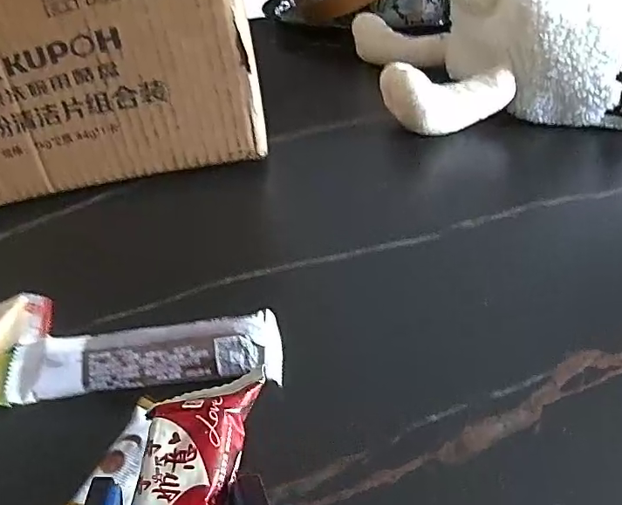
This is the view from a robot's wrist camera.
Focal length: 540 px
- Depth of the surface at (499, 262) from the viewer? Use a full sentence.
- The distance between the camera and the surface at (499, 262) comes out to 238 millimetres.
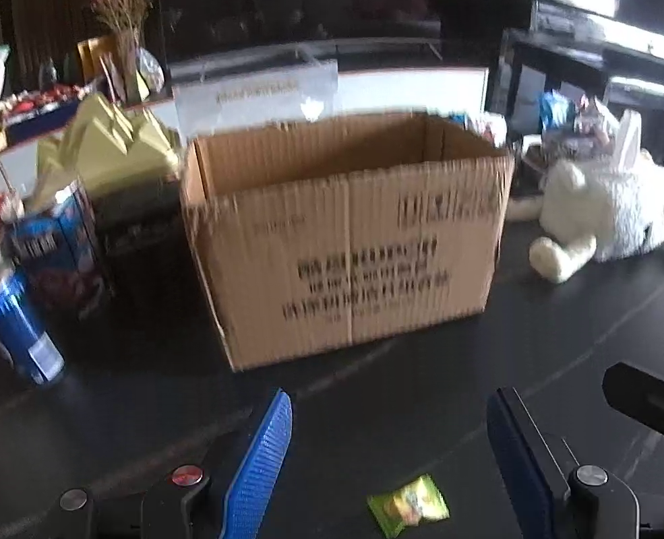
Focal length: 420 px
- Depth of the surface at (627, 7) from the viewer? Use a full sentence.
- The distance between the camera and the surface at (627, 7) comes out to 1428 millimetres.
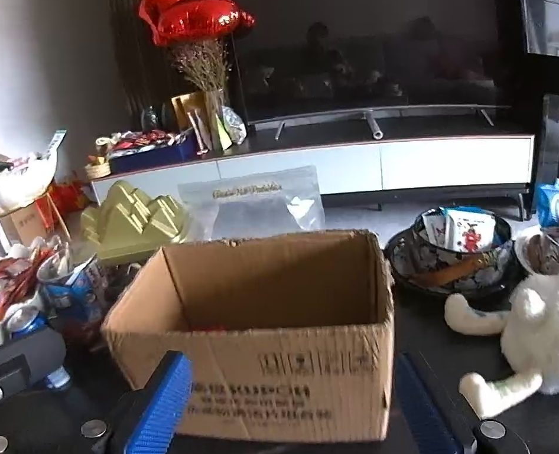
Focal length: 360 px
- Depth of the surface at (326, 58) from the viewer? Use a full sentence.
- The distance between the camera and the surface at (326, 58) comes out to 1457 millimetres.
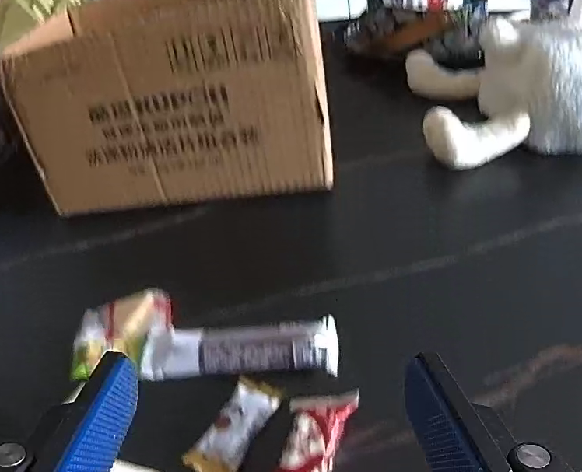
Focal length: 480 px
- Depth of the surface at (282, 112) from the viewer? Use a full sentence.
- The distance between the camera and the surface at (282, 112) comes out to 314 millimetres.
